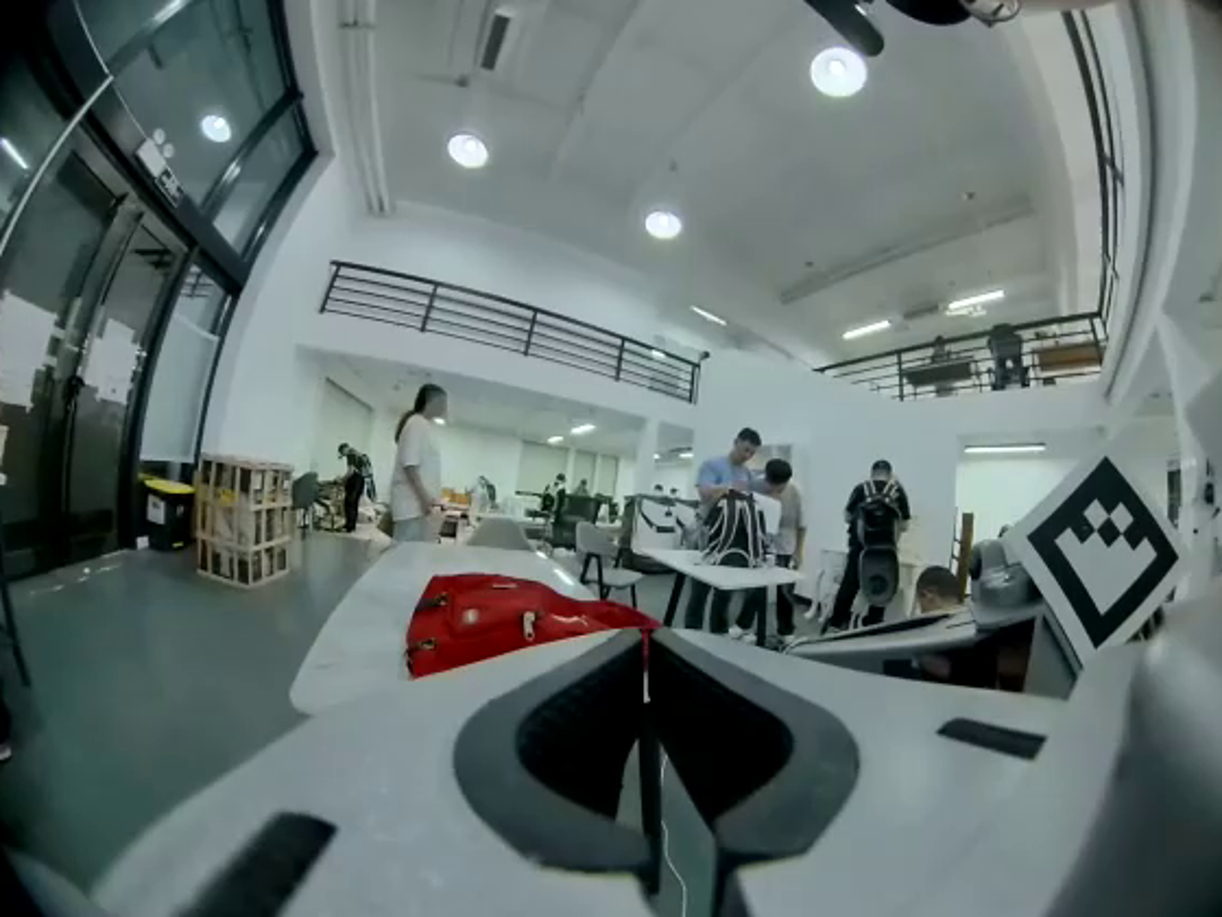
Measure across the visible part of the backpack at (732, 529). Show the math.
Real size ≈ 32.1 cm
Edge pixels: (705, 528), (764, 531)
Size in pixels = sqrt((764 - 705)^2 + (531 - 528)^2) = 59 px
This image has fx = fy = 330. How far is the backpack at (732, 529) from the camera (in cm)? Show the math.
Distance = focal length * real size / size in pixels = 330 * 32.1 / 59 = 179.5 cm
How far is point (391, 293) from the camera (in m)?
3.601
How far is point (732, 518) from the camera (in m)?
1.712
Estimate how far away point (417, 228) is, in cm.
367.7
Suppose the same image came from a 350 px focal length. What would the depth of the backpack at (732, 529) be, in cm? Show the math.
Distance = focal length * real size / size in pixels = 350 * 32.1 / 59 = 190.4 cm
